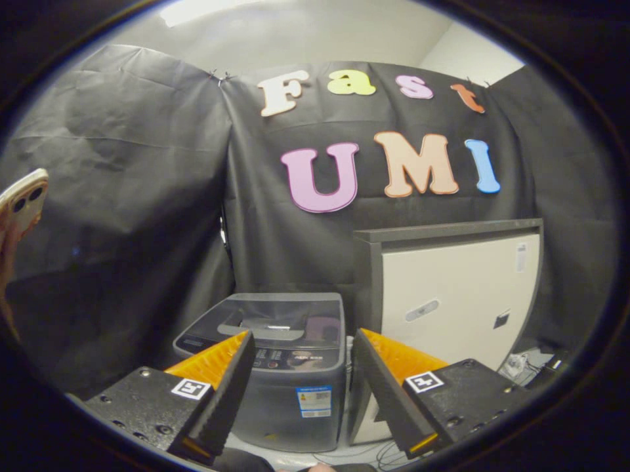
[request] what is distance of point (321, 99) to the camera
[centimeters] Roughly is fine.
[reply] 75
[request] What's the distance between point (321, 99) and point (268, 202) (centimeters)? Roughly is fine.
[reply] 57
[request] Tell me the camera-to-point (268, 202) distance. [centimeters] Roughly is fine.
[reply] 83
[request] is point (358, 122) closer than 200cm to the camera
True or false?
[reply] True.
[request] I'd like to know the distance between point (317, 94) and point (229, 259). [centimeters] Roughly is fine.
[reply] 88
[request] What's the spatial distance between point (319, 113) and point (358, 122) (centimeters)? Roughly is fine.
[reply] 17
